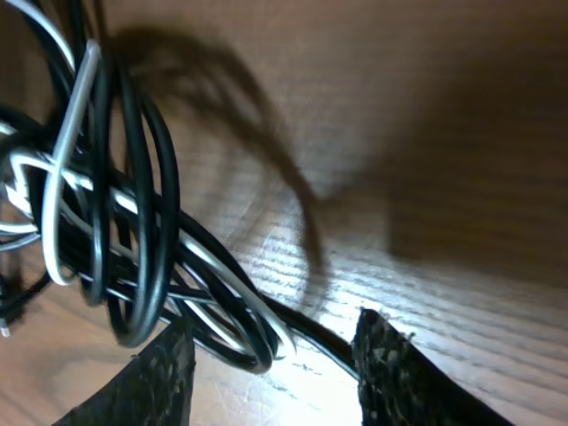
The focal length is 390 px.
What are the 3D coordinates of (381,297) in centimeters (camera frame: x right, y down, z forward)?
(3.0, 2.6, 12.2)

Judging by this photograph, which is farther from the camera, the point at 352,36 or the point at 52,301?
the point at 52,301

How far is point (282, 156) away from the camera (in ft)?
0.407

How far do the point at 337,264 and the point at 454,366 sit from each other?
4.6 cm

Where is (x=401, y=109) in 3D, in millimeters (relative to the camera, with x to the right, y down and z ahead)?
(33, -29, 108)

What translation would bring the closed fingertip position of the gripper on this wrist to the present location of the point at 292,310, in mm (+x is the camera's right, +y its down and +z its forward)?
(8, 0, 39)

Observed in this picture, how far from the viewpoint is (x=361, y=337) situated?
8.7 cm

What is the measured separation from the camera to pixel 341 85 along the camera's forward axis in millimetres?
113

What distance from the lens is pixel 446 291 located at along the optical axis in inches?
4.49

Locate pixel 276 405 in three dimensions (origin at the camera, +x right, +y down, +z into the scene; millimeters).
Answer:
(-3, 73, 145)

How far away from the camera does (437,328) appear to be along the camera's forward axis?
0.385ft

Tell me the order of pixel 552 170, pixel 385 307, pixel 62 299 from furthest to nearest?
pixel 62 299, pixel 385 307, pixel 552 170

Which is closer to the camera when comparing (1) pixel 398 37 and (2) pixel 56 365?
(1) pixel 398 37

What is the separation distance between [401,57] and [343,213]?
4.7 centimetres

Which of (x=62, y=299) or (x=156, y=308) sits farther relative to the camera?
(x=62, y=299)

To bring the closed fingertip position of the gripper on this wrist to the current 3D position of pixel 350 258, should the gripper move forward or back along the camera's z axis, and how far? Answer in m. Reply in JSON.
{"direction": "forward", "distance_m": 0.028}

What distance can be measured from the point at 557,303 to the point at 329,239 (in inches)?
2.48

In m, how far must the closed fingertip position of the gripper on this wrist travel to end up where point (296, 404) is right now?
0.060

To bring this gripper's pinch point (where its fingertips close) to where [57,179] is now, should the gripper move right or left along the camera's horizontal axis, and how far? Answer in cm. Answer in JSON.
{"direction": "left", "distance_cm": 6.3}

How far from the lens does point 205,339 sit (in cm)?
13.2

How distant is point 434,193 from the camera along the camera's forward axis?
0.110 meters

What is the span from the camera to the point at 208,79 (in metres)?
0.128

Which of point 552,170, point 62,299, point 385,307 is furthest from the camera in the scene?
point 62,299

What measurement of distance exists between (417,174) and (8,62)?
0.575 feet

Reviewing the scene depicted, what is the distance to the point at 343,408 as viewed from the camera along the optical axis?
135 mm

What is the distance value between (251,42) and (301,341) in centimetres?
10.1

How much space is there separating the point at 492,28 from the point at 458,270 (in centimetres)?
6.4
